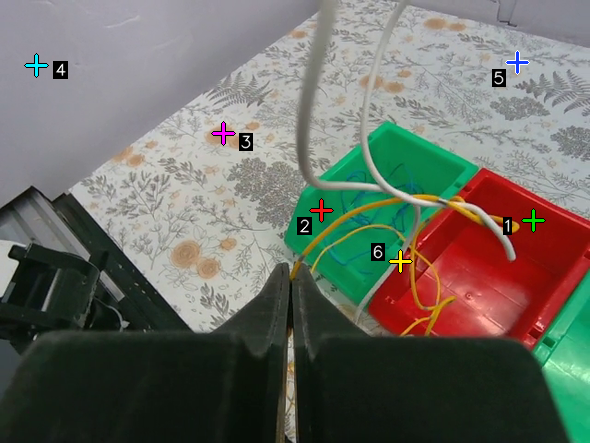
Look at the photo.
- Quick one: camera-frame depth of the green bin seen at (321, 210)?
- 412 mm
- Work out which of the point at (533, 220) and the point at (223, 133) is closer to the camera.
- The point at (533, 220)
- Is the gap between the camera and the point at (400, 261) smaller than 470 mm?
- Yes
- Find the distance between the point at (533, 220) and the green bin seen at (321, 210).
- 210 mm
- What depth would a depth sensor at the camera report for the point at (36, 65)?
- 501 mm
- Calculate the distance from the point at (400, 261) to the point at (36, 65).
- 553 mm
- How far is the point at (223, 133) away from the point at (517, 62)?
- 479 mm
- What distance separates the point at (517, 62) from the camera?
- 565 mm
